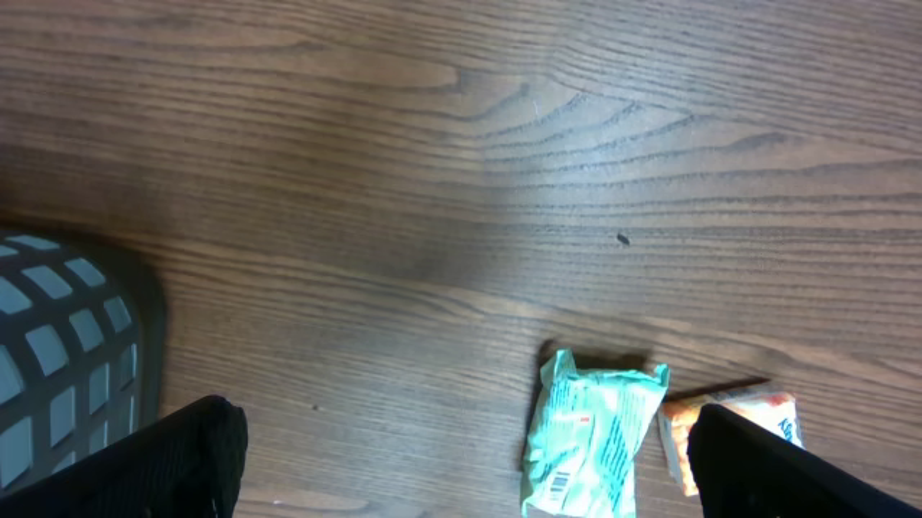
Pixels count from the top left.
Operator: Fingertips to the teal packet, what's the distance, in cm? Leave out the unit.
Robot: 19.8
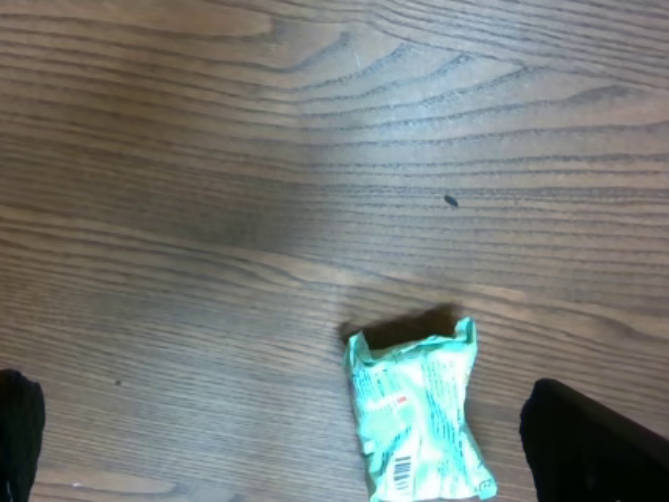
Operator: Fingertips to the teal packet, what's the distance, in cm? Leave out the unit.
Robot: 23.1
